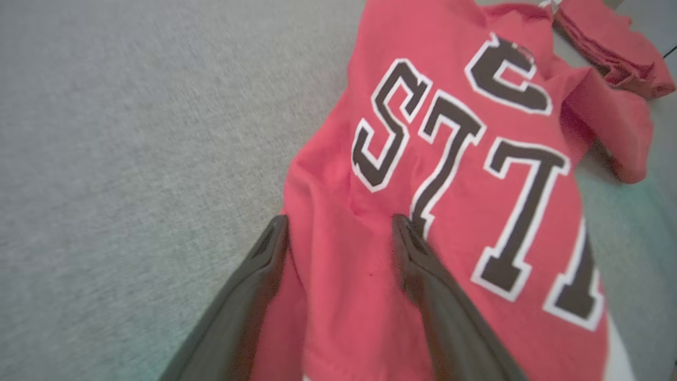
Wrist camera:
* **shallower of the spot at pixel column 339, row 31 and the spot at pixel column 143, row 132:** The spot at pixel column 143, row 132
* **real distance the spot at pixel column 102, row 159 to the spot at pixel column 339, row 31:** 18cm
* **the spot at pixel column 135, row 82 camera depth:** 14cm
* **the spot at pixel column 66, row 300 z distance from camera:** 9cm
